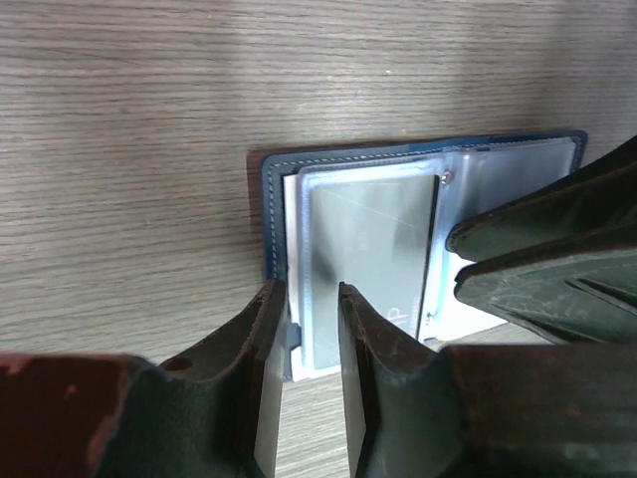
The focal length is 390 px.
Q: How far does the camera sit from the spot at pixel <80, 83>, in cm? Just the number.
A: 11.1
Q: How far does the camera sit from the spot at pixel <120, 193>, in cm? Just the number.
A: 12.7
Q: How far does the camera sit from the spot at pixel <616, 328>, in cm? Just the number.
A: 13.3
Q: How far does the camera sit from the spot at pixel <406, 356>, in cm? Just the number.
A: 7.6
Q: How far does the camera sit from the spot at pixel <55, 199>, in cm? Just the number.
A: 12.1
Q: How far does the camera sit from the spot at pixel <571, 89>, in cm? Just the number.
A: 17.4
